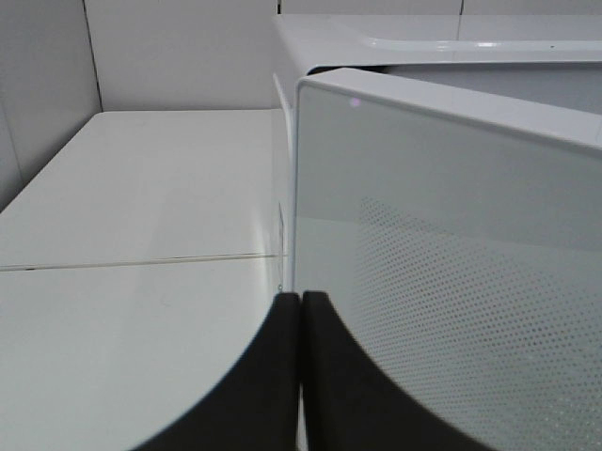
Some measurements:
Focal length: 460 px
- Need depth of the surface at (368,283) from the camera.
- The depth is 19.9cm.
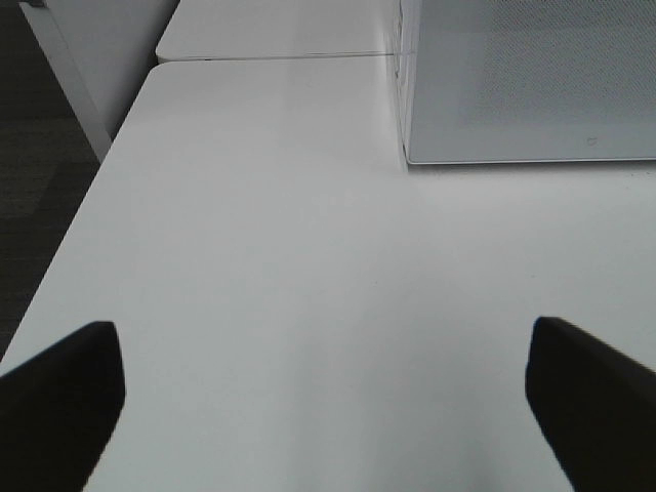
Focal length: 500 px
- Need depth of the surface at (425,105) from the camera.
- The depth is 47.0cm.
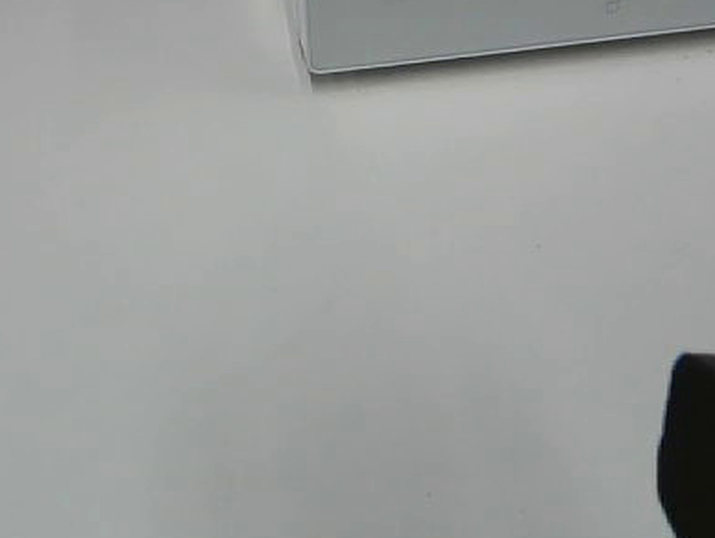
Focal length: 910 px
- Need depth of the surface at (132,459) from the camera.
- The depth is 39.0cm.
